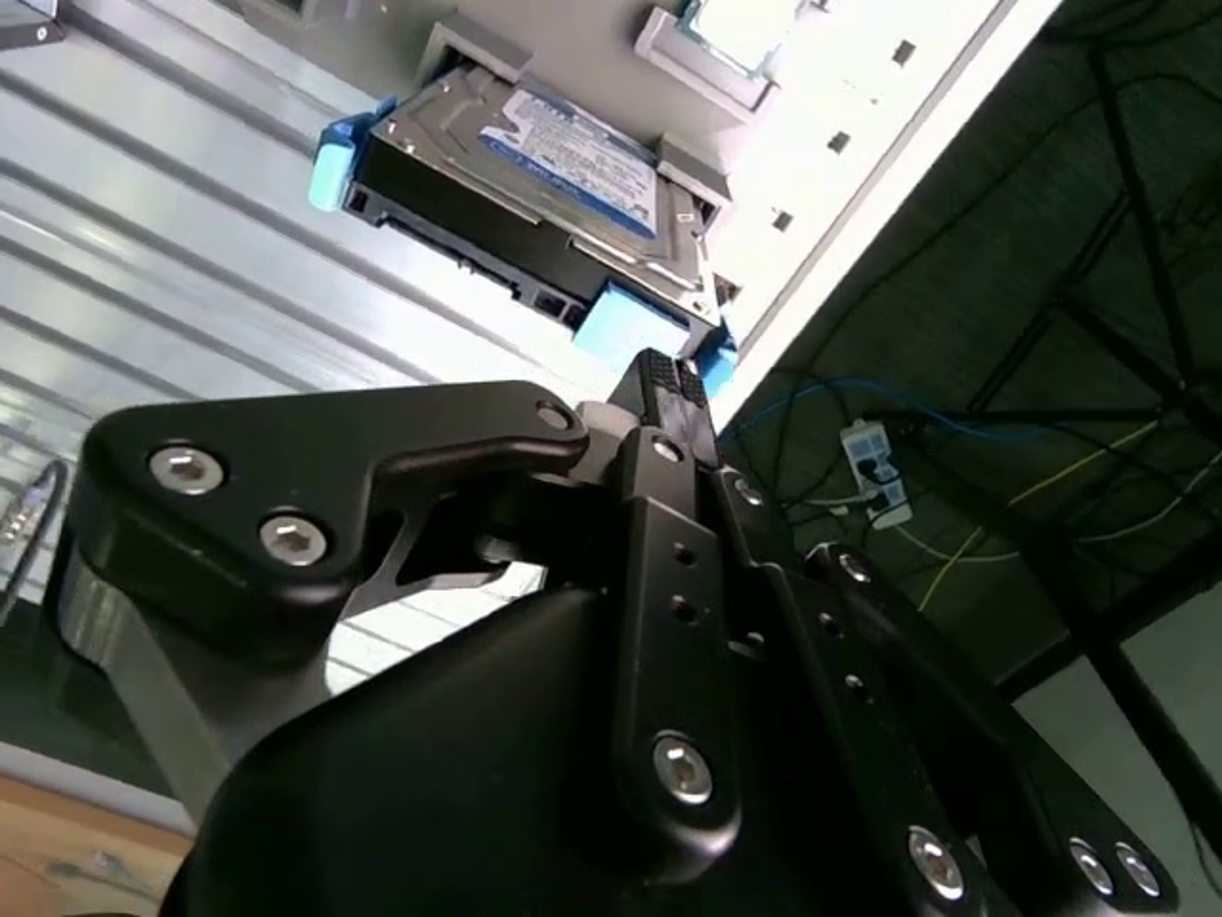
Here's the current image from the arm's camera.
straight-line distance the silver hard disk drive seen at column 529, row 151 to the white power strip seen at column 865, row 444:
121.1 cm
